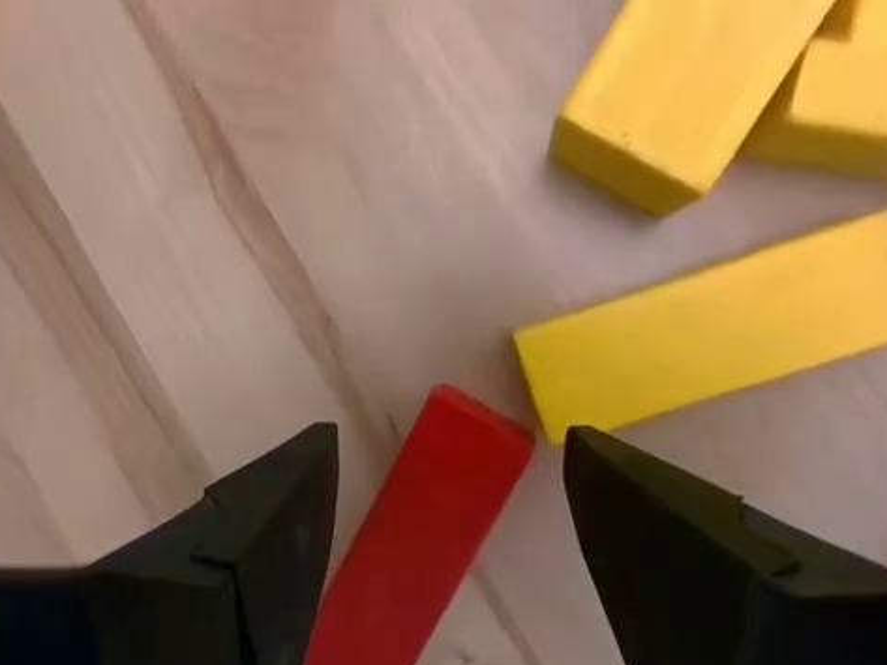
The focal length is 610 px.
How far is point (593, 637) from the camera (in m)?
0.14
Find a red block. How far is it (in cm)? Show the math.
Position in the image: (467, 448)
Edges: (364, 523), (464, 575)
Size in the image = sqrt((464 - 364)**2 + (575 - 523)**2) = 113 px
Real size ~ 2.4 cm
Distance = focal length * real size / size in the image = 610 * 2.4 / 113 = 13.0 cm
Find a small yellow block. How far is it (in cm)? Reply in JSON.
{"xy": [880, 113], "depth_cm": 10.2}
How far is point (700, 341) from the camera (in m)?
0.12
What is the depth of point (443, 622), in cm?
14.5
